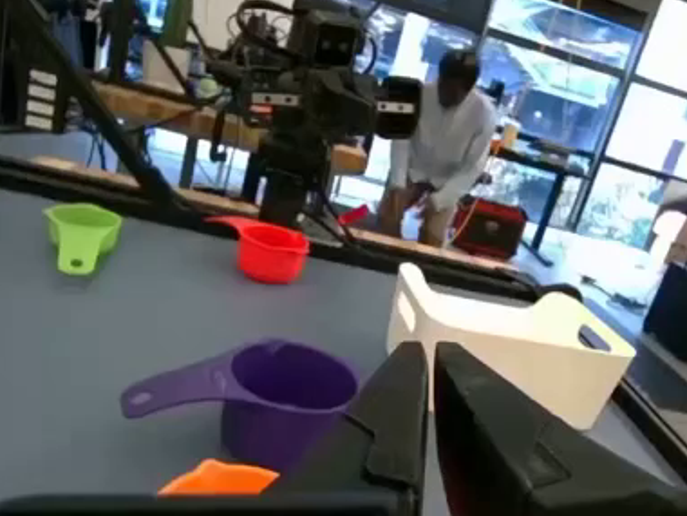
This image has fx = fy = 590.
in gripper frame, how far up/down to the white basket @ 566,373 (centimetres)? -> 18.5 centimetres down.
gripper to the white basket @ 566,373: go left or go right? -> Right.
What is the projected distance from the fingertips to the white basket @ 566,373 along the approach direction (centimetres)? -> 31.9 centimetres.
